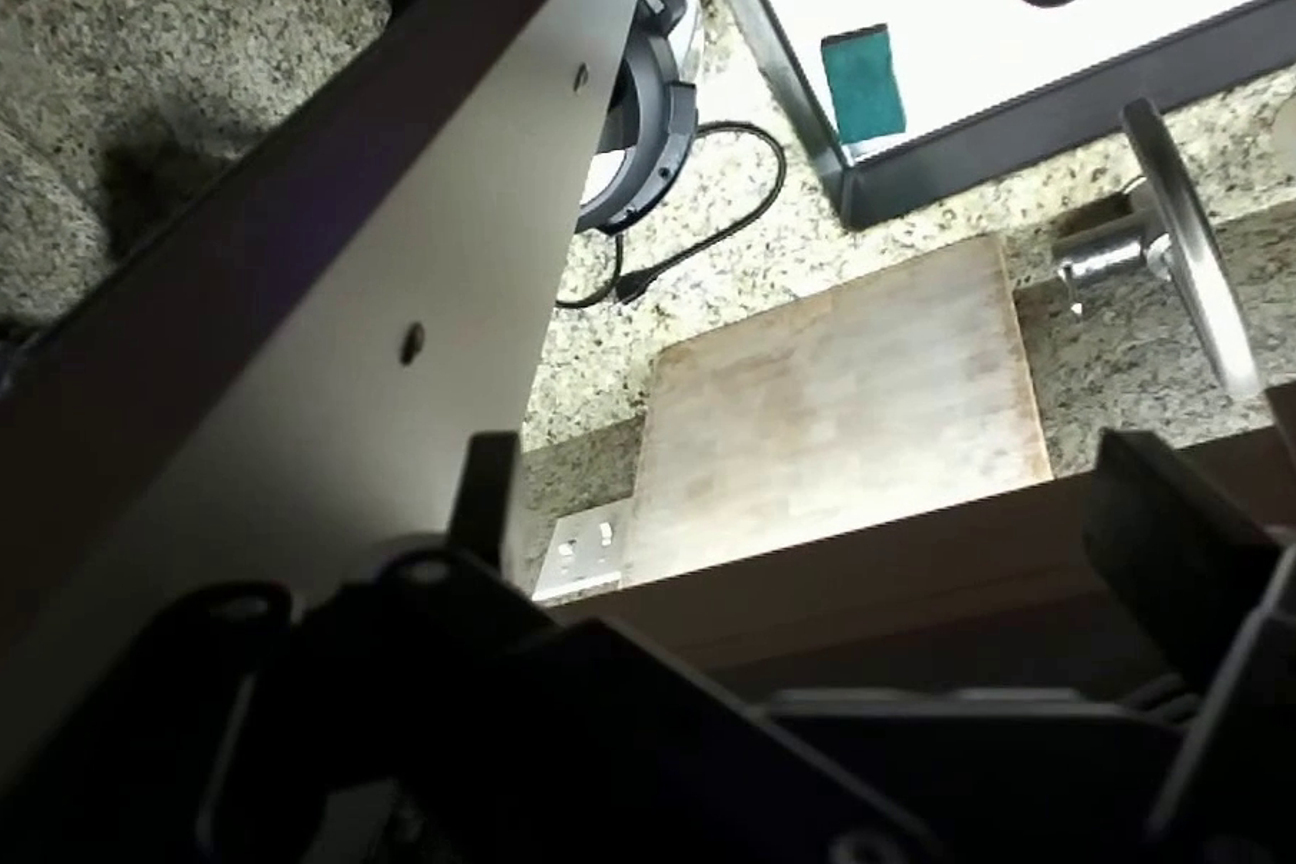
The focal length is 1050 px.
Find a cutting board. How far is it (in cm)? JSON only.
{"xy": [843, 409], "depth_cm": 95.2}
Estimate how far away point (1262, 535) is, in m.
0.127
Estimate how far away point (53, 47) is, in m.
1.098
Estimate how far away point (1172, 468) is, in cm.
14.2
